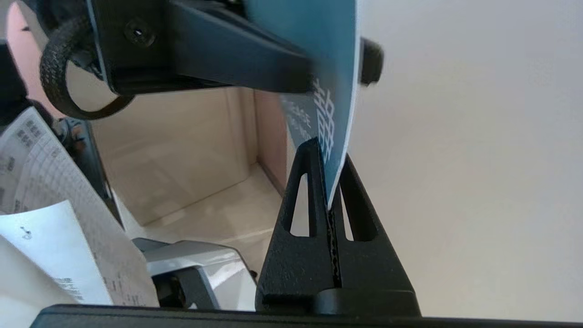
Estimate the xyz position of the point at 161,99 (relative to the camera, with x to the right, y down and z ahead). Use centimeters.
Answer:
(-34.7, -17.2, 76.2)

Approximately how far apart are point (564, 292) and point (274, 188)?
0.839 metres

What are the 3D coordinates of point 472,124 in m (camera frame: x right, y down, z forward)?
(0.187, -0.042, 0.307)

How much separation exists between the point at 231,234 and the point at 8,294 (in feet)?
2.565

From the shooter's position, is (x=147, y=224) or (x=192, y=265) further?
(x=147, y=224)

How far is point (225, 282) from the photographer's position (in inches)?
26.54

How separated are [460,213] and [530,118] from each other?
15.3cm

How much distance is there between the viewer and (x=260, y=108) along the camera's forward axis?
932 mm

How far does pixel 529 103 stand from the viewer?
25.4cm

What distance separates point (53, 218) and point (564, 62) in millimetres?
396

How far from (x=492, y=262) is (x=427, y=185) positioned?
4.76 inches

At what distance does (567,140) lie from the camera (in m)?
0.243

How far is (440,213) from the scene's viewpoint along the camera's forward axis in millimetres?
401

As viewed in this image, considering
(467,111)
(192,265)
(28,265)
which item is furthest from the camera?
(192,265)

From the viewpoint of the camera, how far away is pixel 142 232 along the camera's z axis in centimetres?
93.8

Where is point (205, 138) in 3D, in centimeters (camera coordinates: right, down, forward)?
(-27.6, -8.1, 91.1)

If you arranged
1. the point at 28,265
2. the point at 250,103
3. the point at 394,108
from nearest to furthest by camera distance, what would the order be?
the point at 28,265, the point at 394,108, the point at 250,103

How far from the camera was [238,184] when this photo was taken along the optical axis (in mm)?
1083

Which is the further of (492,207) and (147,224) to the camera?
(147,224)

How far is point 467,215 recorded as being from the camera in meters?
0.362

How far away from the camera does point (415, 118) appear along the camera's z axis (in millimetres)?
365

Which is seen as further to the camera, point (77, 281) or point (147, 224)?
point (147, 224)

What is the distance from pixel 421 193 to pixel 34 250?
1.378 ft
